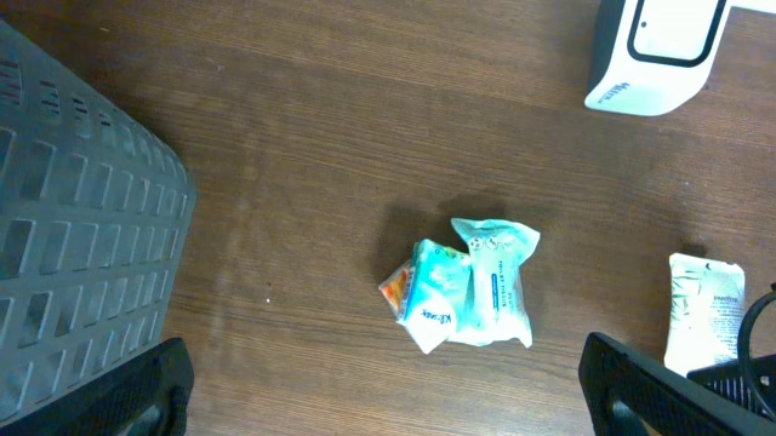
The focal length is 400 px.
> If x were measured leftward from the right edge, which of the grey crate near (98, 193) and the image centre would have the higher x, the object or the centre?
The object
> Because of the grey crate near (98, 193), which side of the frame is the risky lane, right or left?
Left
